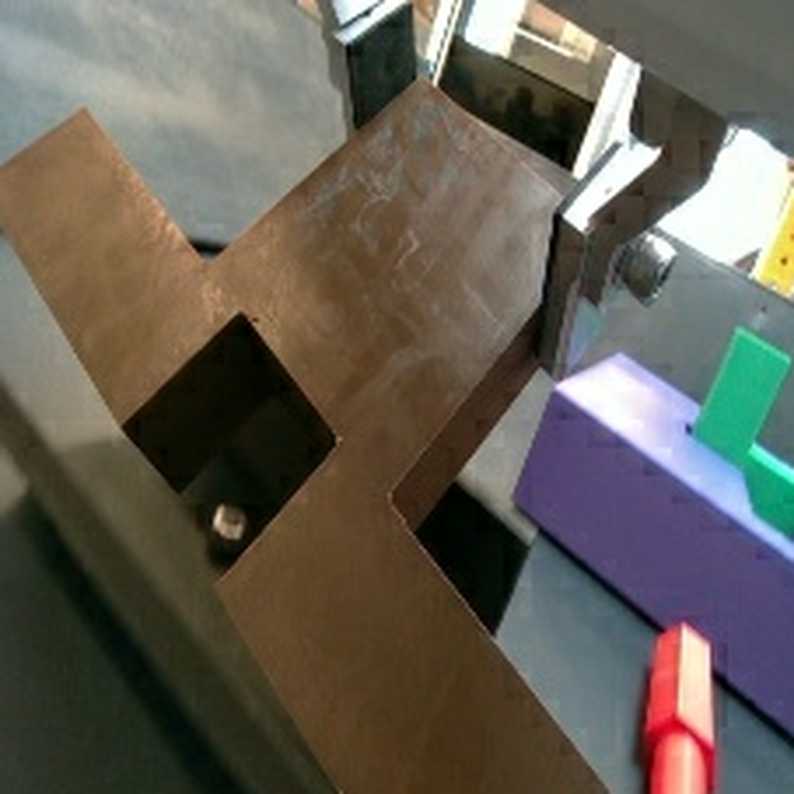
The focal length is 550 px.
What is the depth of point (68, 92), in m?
0.294
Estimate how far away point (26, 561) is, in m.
0.133
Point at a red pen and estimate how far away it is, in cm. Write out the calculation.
Pixel: (680, 732)
Opposite edges: (648, 719), (710, 716)
Apparent span = sqrt((710 - 648)^2 + (719 - 716)^2) = 62 px
Physical span: about 2.0 cm
Distance from the camera = focal length * physical span / apparent span = 550 * 2.0 / 62 = 17.7 cm
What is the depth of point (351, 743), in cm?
8.4
